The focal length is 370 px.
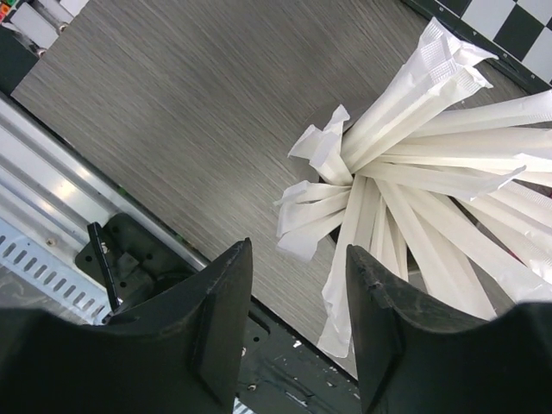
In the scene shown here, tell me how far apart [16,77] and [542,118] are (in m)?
0.396

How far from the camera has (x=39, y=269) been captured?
378 mm

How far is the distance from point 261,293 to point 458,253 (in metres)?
0.242

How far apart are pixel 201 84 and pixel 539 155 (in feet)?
0.907

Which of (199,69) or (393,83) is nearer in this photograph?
(393,83)

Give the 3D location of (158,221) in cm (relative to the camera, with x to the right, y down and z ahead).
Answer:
(-11.5, 1.4, 37.4)

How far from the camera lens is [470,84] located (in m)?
0.134

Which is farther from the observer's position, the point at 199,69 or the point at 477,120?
the point at 199,69

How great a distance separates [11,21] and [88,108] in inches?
3.79

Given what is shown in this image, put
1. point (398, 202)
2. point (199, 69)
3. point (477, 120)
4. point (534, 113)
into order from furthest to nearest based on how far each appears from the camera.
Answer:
1. point (199, 69)
2. point (398, 202)
3. point (477, 120)
4. point (534, 113)

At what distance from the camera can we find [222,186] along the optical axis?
36.4 centimetres

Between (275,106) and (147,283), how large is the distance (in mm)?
211

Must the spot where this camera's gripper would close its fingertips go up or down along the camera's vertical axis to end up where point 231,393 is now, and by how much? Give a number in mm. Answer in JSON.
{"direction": "down", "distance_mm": 34}

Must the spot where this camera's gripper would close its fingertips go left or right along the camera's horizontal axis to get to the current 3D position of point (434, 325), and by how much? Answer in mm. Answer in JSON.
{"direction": "right", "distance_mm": 22}

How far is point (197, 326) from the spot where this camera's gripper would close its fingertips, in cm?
7.8

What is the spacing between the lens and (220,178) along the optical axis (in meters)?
0.362

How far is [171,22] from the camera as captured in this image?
0.325 meters

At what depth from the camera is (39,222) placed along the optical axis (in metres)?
0.366

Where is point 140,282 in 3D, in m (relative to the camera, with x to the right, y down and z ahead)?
(-0.133, 0.074, 0.376)

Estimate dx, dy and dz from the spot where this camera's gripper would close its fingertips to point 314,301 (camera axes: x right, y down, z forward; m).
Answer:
(0.033, 0.083, 0.251)

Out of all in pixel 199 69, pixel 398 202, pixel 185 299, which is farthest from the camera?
pixel 199 69

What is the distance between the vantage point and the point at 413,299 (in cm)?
8.8

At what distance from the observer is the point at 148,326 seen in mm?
72

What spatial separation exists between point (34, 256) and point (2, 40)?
19.6 centimetres

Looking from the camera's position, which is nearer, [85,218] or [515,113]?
[515,113]

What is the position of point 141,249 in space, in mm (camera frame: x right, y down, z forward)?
(-129, 41, 369)

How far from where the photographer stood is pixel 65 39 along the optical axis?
32.6 cm
